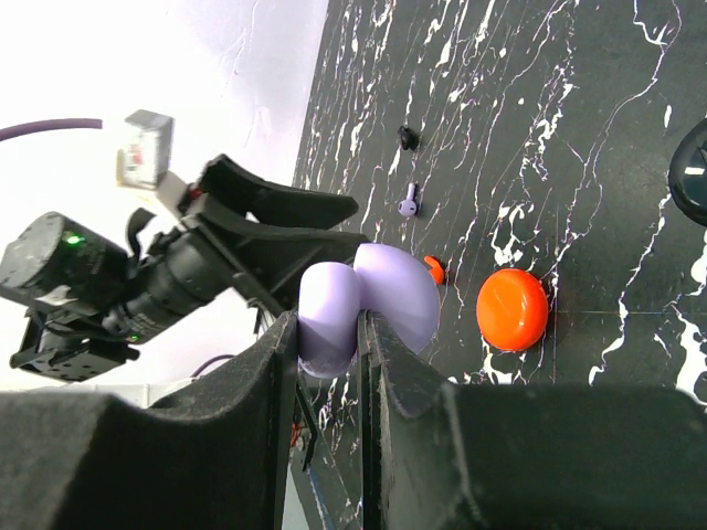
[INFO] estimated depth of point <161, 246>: 318 mm
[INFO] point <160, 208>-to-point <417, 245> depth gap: 112 mm
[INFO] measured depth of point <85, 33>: 636 mm
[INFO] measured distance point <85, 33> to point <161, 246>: 526 mm
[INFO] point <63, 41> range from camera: 630 mm
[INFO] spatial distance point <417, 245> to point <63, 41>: 623 mm
